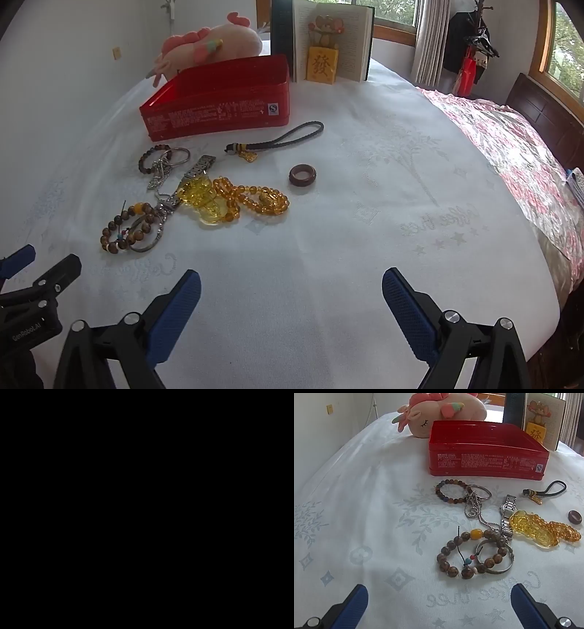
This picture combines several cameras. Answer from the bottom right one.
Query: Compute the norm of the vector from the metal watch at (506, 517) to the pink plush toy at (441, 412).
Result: Straight-line distance, the metal watch at (506, 517) to the pink plush toy at (441, 412): 0.402 metres.
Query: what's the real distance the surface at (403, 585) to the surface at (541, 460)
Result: The surface at (403, 585) and the surface at (541, 460) are 0.338 metres apart.
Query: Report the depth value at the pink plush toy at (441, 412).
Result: Looking through the camera, the pink plush toy at (441, 412) is about 0.476 metres away.
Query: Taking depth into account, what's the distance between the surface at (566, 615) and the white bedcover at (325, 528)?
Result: The straight-line distance between the surface at (566, 615) and the white bedcover at (325, 528) is 0.373 metres.
